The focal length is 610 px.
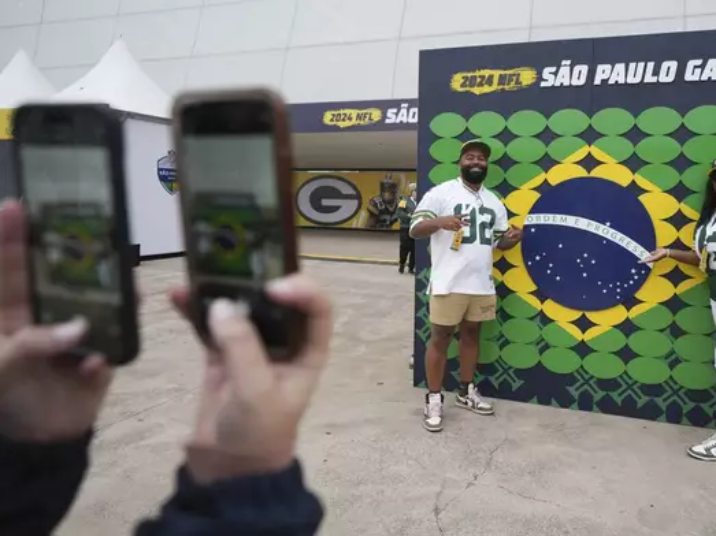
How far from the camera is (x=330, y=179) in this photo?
61.9 feet

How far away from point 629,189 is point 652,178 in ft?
0.49

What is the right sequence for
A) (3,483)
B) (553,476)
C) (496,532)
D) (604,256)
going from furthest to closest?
1. (604,256)
2. (553,476)
3. (496,532)
4. (3,483)

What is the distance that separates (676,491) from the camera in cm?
286

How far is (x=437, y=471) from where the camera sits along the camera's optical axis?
10.3 ft

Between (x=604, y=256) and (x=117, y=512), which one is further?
(x=604, y=256)

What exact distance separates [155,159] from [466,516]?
35.5ft

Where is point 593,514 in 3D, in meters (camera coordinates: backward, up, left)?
(-2.66, -1.11, -1.05)

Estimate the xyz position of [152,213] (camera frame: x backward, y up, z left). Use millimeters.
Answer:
(-12085, 1056, 3997)

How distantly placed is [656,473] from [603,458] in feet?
0.92

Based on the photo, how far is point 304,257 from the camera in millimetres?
13272

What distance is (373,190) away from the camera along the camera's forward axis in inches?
724

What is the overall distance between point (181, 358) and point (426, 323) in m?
2.16

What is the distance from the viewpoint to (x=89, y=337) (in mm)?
789

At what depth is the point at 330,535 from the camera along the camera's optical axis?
8.27 ft

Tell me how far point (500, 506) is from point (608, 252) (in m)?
1.92

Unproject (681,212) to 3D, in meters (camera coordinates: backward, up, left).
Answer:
(-3.68, 0.35, -2.02)

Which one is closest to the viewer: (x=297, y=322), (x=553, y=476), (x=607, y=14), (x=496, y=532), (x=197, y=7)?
(x=297, y=322)

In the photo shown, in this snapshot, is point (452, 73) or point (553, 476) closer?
point (553, 476)

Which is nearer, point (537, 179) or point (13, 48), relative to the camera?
point (537, 179)

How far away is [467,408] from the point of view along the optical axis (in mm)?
4047

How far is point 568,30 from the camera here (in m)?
13.6

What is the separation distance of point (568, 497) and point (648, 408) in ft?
4.50
